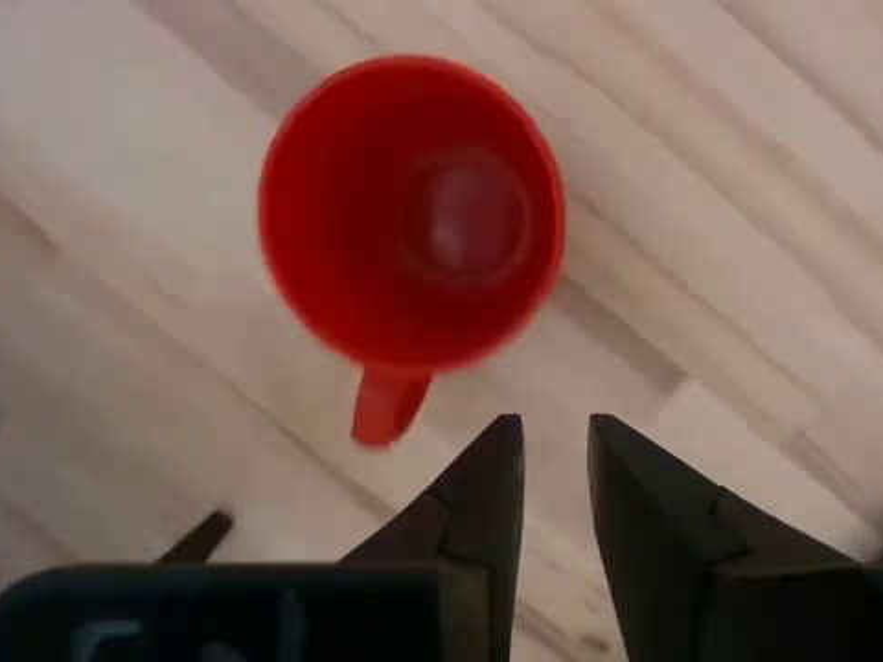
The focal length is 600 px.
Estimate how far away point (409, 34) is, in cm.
23.9
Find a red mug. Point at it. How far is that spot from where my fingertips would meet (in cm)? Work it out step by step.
Where the fingertips would meet: pixel (564, 437), depth ≈ 10.9 cm
Red mug: pixel (411, 199), depth ≈ 24.4 cm
Ahead = object depth - fingertip depth = 24.4 - 10.9 = 13.5 cm
Right of the fingertips ≈ -5.0 cm
Down from the fingertips ≈ -7.4 cm
Distance = sqrt(ahead^2 + right^2 + down^2) = sqrt(13.5^2 + (-5.0)^2 + (-7.4)^2) = 16.2 cm
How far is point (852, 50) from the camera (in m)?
0.222
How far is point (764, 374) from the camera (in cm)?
24.7
